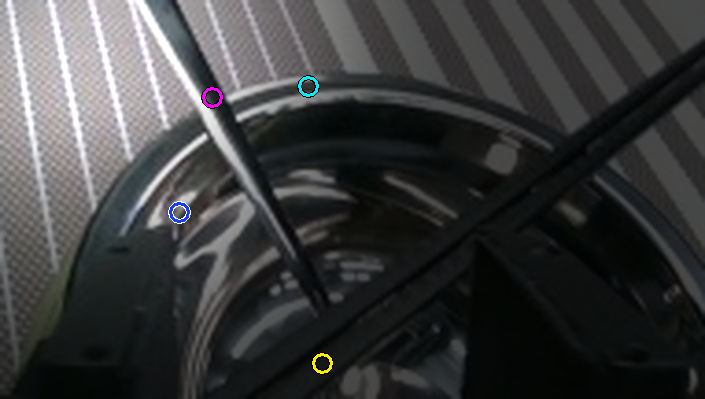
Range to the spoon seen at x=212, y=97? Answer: Approx. 0.168 metres.
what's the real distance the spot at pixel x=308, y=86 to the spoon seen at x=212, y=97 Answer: Approx. 0.026 metres.
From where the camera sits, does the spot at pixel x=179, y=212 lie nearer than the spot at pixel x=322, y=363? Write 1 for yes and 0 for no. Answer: 0
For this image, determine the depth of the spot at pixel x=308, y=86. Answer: Approx. 0.185 metres.
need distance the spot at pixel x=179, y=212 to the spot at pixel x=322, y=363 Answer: Approx. 0.057 metres.
